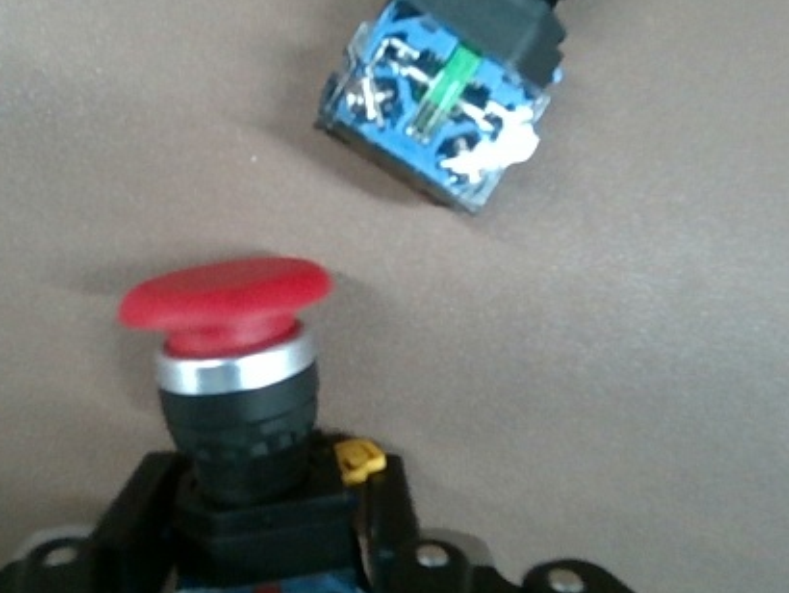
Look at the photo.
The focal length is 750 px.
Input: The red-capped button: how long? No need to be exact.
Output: 0.04 m.
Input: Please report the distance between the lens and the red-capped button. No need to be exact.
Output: 0.13 m.
